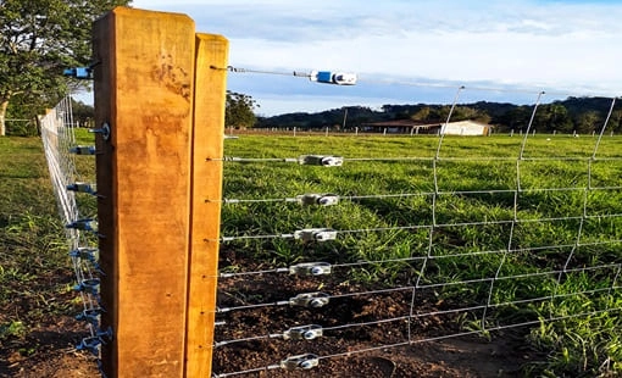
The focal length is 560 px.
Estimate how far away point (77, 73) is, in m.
1.601
